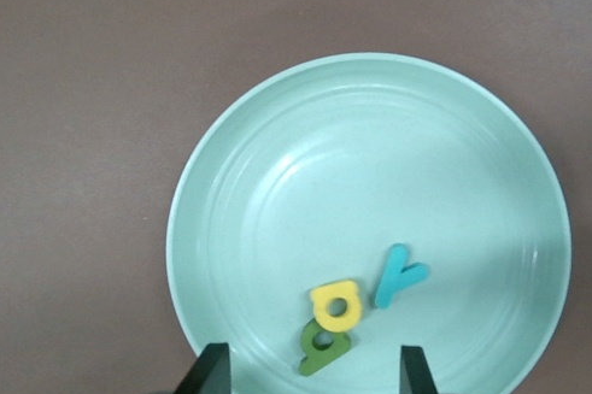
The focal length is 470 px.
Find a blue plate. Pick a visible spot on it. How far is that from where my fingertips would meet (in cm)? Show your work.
Where the fingertips would meet: at (317, 369), depth ≈ 16.4 cm
Blue plate: at (351, 156), depth ≈ 24.2 cm
Ahead = object depth - fingertip depth = 24.2 - 16.4 = 7.8 cm
Right of the fingertips ≈ 1.3 cm
Down from the fingertips ≈ -8.2 cm
Distance = √(ahead² + right² + down²) = √(7.8² + 1.3² + (-8.2)²) = 11.4 cm
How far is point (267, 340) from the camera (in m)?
0.255
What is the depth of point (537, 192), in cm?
22.8
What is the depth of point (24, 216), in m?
0.260
